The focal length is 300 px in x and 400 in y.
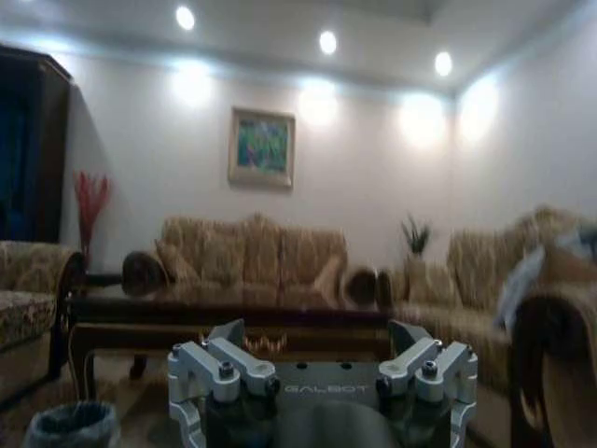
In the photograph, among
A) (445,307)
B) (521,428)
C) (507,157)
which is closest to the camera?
(521,428)

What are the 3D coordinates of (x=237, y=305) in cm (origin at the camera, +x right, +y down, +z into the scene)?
(-33.8, 30.6, 159.7)

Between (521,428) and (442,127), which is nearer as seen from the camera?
(521,428)

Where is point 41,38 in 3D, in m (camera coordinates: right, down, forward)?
(-2.955, -1.613, 3.424)

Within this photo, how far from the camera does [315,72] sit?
3.906 metres

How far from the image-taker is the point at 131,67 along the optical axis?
3563 millimetres

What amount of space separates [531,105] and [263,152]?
2865mm

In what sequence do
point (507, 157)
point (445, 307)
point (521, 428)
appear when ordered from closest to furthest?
point (521, 428)
point (445, 307)
point (507, 157)

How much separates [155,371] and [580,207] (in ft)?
11.453

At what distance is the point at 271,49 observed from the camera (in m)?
3.634

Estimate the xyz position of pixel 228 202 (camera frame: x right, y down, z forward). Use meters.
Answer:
(-0.886, -0.238, 3.656)

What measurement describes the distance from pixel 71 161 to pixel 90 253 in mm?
828

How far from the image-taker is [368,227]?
12.861ft

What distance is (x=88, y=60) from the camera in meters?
3.492

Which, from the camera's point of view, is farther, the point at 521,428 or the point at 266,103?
the point at 266,103

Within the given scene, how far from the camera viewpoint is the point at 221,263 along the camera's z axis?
10.259 ft

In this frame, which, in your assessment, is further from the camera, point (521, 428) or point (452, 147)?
point (452, 147)

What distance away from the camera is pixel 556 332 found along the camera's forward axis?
4.005 feet

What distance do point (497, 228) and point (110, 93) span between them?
177.39 inches

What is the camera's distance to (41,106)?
3.028 metres

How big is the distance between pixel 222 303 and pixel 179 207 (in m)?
2.271

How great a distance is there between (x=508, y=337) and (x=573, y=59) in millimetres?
2288

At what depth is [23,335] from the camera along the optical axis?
165.4 cm
